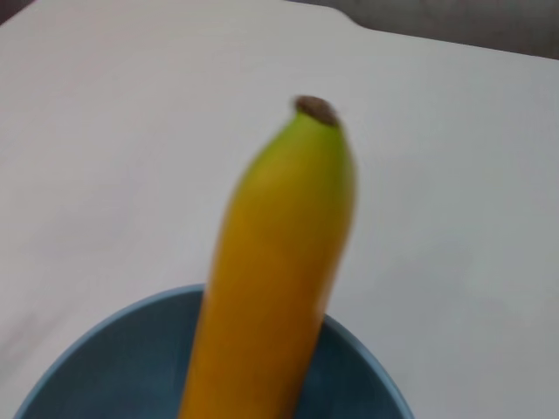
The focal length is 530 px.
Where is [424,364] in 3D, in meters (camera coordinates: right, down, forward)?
(0.075, 0.083, 0.289)

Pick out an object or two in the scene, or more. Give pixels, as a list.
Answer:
- bowl (95, 381)
- banana (280, 261)

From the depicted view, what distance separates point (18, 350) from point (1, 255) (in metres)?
0.094

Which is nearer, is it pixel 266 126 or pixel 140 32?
pixel 266 126

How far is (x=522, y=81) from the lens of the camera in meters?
0.426

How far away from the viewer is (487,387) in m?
0.275

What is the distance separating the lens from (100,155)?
0.465 m

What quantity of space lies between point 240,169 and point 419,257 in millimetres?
160

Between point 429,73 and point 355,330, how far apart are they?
0.252m

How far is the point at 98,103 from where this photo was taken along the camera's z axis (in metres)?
0.520

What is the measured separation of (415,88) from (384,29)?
0.134 metres

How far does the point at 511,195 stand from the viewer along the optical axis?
13.91 inches

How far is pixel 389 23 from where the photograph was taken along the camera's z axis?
0.539 m

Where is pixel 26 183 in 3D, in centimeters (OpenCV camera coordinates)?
(-22.2, -2.3, 45.7)

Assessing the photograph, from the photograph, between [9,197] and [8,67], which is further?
[8,67]

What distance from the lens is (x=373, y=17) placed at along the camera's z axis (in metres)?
0.544

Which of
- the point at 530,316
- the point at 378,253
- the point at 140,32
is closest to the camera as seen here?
the point at 530,316

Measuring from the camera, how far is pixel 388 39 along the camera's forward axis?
1.642ft
